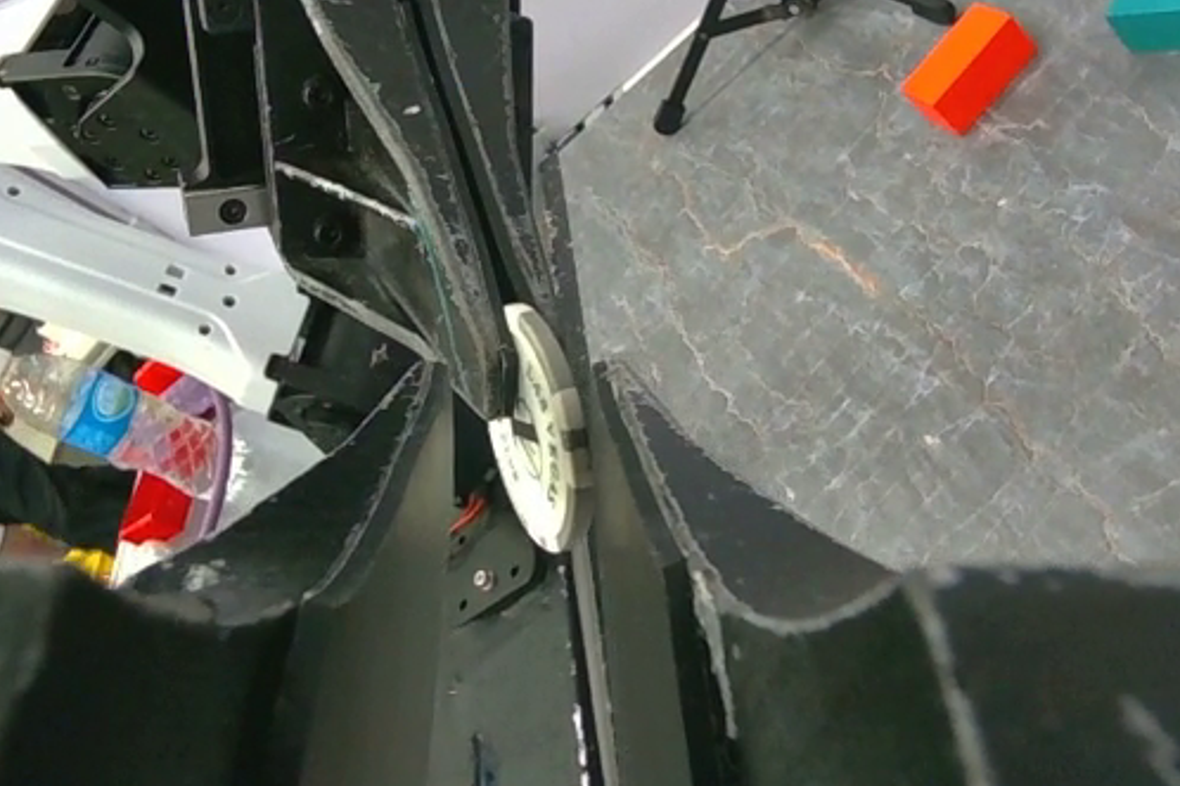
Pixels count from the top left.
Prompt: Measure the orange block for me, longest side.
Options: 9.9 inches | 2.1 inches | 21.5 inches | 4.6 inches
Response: 2.1 inches

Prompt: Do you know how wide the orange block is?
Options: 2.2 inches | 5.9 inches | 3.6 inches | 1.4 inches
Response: 1.4 inches

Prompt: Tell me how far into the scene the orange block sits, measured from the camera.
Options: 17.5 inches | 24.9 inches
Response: 17.5 inches

